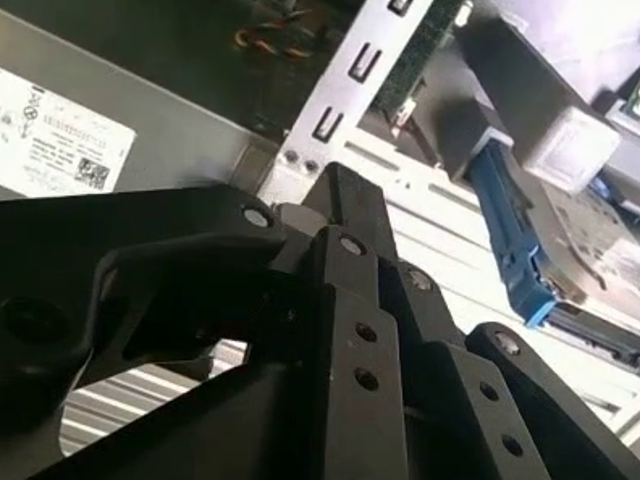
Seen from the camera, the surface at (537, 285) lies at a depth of 245 mm.
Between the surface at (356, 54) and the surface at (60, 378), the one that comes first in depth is the surface at (60, 378).
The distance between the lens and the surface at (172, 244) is 94 mm.
